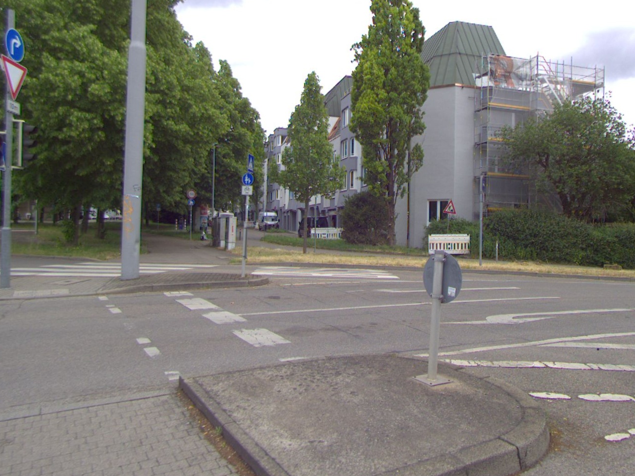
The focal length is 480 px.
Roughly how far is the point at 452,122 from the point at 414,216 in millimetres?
6027

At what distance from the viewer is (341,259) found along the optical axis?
51.3ft

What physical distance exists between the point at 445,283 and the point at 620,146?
2299 cm

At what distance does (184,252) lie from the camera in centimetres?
1586

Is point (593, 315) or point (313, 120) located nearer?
point (593, 315)

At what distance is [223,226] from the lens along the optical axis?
22042mm

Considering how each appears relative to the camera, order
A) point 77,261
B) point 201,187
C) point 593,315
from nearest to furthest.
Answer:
1. point 593,315
2. point 77,261
3. point 201,187

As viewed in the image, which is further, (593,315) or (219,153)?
(219,153)

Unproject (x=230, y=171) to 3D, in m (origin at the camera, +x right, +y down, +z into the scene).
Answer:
(-6.31, -4.71, 35.63)

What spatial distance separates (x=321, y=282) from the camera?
1019 cm

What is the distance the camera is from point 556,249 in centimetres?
2326

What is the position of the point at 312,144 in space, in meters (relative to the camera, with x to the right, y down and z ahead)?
(-0.19, -3.65, 19.61)

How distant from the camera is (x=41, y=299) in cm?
756

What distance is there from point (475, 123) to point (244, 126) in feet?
53.6

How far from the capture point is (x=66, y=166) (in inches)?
721

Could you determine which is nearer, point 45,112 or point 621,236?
point 45,112

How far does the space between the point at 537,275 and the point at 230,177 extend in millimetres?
26172

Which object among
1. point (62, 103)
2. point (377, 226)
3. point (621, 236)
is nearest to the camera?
point (62, 103)

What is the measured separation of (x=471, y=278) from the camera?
1201cm

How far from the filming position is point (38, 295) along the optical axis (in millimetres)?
8004

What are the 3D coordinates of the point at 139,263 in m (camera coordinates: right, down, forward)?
(-4.55, 0.62, 12.69)

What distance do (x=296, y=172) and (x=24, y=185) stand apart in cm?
1004

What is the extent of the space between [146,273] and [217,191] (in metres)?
26.4
